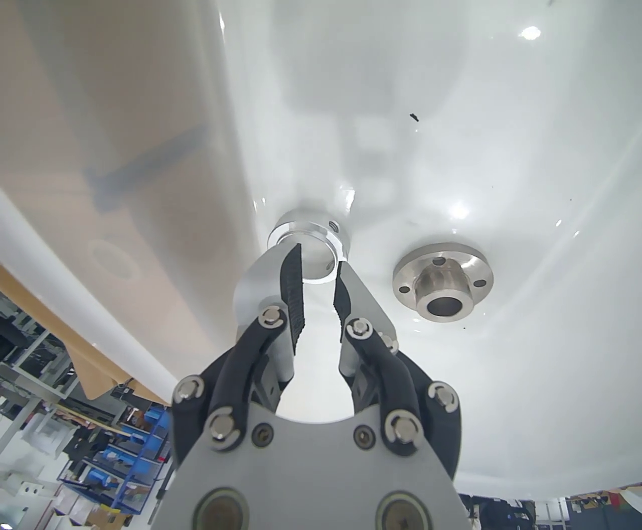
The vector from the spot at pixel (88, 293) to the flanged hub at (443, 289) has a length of 14.9cm.
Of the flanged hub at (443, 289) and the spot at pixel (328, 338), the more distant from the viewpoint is the spot at pixel (328, 338).
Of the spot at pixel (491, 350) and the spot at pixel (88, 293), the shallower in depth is the spot at pixel (88, 293).
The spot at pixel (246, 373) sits 7.2cm from the camera.
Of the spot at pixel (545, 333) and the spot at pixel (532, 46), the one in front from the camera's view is the spot at pixel (532, 46).
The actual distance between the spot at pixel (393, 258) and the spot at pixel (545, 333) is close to 13.2cm.
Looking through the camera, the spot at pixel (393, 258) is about 14.9cm away.
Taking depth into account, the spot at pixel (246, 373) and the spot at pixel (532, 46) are 14.6cm apart.
